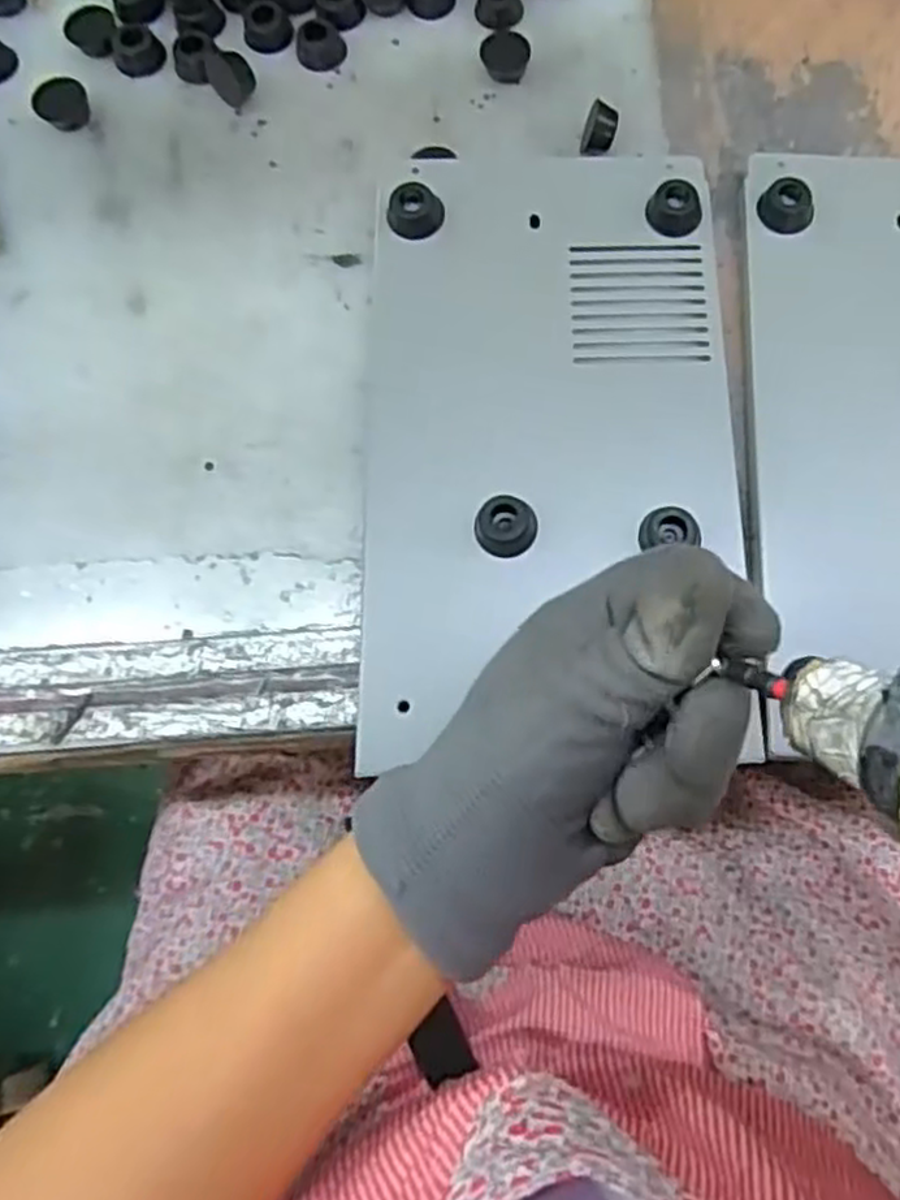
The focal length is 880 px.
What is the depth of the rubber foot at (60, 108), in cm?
42.5
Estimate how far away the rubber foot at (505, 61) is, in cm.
43.8
